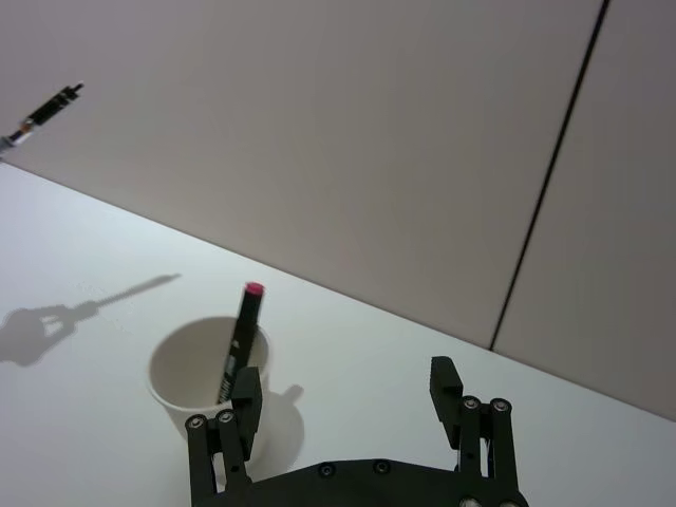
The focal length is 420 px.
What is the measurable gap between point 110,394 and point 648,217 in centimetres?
49.6

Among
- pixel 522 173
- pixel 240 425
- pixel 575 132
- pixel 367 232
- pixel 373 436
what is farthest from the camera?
pixel 367 232

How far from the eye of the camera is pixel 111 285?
1.789ft

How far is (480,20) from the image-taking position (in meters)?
0.293

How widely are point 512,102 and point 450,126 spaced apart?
0.052 metres

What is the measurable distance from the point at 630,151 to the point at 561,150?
0.043 metres

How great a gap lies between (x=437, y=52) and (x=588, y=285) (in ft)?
0.763

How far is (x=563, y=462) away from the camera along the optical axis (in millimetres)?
353

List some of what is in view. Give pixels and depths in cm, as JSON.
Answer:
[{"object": "cup", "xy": [186, 371], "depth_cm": 34.2}]

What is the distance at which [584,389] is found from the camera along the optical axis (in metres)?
0.409

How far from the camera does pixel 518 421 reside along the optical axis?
38.4cm

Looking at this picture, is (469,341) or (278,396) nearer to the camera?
(278,396)

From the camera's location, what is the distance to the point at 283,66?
1.305 ft

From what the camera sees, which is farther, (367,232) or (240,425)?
(367,232)

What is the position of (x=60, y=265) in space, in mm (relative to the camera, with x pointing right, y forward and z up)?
(-385, 580, -17)

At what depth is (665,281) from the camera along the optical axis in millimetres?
320

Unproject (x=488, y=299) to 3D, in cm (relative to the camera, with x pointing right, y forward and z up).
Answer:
(15.5, 41.7, -4.6)

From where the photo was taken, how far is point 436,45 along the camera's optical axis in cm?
31.7
